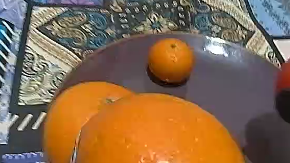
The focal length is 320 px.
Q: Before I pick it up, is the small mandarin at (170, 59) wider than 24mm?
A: Yes.
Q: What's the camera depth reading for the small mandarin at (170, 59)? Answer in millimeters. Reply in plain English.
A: That's 233mm.
